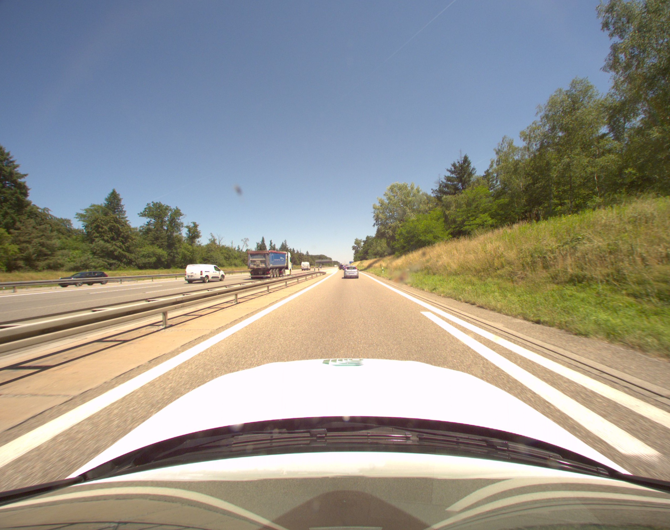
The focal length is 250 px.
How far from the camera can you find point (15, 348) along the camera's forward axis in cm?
337

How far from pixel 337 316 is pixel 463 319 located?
3.40 meters

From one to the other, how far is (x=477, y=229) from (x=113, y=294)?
1270 inches

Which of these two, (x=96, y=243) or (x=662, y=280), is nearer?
(x=662, y=280)

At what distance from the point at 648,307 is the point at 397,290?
32.6ft

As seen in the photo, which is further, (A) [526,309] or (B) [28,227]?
(B) [28,227]

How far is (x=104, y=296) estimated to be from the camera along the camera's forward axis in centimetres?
1356

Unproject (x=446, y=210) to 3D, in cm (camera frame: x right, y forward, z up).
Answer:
(1531, 3589, 757)

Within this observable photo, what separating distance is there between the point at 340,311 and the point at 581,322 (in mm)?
5752

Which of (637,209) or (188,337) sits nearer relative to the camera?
(188,337)

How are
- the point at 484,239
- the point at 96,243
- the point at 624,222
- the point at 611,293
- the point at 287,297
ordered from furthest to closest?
the point at 96,243
the point at 484,239
the point at 287,297
the point at 624,222
the point at 611,293

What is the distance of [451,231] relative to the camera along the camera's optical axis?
33485 mm

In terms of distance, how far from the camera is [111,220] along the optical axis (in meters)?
72.2

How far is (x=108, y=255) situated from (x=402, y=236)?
8329 centimetres

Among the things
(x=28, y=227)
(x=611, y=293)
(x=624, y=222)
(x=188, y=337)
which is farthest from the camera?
(x=28, y=227)

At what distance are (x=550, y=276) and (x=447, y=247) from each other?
13.0 meters

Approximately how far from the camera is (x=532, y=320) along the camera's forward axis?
244 inches

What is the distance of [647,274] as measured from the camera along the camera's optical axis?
5662 mm

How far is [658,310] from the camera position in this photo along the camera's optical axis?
16.1ft

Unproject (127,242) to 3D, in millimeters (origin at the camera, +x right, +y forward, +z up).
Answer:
(-62255, 73660, 5989)

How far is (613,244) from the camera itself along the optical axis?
23.1 ft

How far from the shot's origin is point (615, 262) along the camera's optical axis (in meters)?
6.54

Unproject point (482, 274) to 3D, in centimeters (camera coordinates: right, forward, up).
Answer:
(649, 1136, -51)
